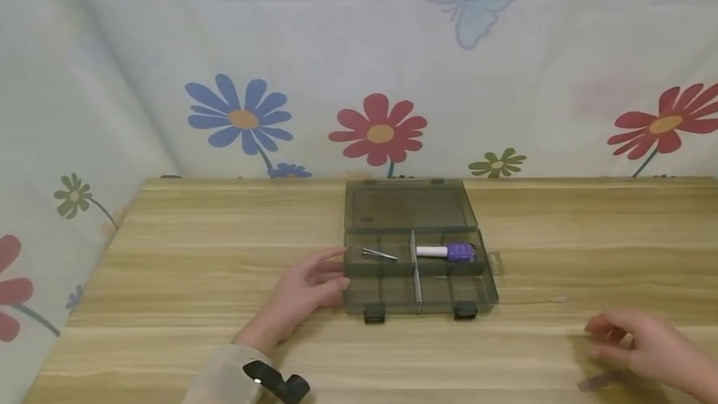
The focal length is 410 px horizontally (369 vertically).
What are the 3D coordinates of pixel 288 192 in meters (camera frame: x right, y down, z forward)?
(-0.123, -0.019, 0.718)

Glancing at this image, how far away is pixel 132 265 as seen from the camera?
0.602 m

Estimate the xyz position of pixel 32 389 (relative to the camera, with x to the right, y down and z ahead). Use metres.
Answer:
(-0.384, 0.244, 0.486)

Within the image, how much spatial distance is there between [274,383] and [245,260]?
223mm

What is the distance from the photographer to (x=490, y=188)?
0.702 meters

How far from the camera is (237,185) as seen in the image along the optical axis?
740mm

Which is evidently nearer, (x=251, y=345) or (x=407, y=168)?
(x=251, y=345)

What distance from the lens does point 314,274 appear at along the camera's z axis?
56.3cm

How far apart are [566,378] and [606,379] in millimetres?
44

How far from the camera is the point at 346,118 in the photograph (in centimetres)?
61.3

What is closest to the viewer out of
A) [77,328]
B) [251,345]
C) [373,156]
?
[251,345]

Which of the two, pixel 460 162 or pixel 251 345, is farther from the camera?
pixel 460 162

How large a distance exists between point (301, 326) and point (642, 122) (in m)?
0.590

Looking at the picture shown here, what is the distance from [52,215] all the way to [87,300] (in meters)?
0.136

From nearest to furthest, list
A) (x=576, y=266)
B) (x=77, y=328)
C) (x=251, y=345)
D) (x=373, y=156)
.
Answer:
1. (x=251, y=345)
2. (x=77, y=328)
3. (x=576, y=266)
4. (x=373, y=156)

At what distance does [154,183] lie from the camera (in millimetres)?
751

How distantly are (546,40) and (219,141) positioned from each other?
19.45 inches

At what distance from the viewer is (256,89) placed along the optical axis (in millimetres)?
570

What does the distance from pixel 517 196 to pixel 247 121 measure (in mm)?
461

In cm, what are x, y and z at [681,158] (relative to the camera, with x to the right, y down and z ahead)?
(53.9, -8.1, 67.7)

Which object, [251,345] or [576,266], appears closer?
[251,345]

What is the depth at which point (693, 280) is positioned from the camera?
56.1 cm

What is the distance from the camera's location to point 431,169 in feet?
2.340
